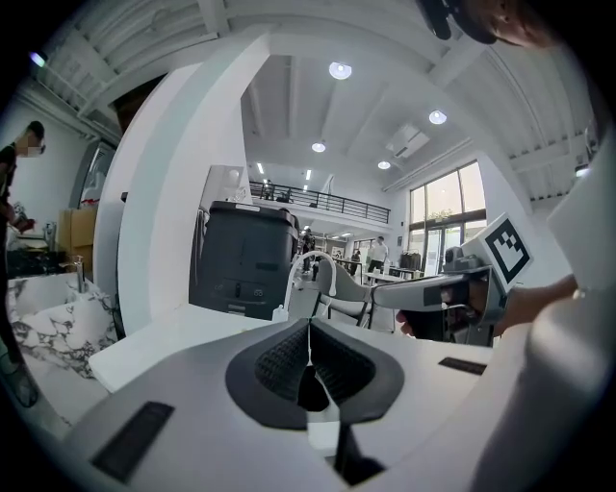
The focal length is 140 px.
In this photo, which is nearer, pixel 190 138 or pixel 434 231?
pixel 190 138

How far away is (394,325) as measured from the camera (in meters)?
1.579

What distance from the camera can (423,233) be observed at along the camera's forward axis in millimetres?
4728

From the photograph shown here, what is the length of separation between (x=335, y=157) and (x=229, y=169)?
16.413ft

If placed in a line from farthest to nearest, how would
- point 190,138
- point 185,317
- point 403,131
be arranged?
point 403,131, point 185,317, point 190,138

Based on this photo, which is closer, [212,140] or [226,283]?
[212,140]

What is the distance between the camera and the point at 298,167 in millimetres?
5517

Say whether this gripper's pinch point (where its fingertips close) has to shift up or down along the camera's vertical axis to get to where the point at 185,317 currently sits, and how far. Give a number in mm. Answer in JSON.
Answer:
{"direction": "down", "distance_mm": 227}

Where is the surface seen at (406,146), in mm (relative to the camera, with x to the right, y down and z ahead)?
(3264, -3301, 3612)

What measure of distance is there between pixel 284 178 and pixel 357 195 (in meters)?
3.284

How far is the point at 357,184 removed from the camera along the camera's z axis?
593.5cm

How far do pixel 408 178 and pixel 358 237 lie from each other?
3.400 metres

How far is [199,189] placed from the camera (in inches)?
21.12

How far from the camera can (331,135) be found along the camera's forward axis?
4.504 metres

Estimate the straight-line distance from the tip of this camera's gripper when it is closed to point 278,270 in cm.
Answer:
72.8

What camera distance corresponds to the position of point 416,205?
201.52 inches

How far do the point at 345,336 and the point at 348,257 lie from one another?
22.437 feet

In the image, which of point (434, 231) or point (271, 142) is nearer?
point (434, 231)

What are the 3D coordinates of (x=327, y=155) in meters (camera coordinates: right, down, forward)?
(0.870, -3.770, 5.303)

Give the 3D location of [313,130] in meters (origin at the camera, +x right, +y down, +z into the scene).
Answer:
(0.254, -4.283, 4.444)

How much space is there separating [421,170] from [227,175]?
5968mm

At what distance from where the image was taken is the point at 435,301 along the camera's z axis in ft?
0.363

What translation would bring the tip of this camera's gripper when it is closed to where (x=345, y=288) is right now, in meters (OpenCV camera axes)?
(0.260, 0.234, 0.860)

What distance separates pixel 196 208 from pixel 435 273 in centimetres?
609.3

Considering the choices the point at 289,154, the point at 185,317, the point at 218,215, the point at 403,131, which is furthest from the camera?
the point at 289,154

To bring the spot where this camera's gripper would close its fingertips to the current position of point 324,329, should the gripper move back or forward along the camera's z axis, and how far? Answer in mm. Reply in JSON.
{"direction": "back", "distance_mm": 26}

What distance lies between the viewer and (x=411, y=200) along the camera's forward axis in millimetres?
5336
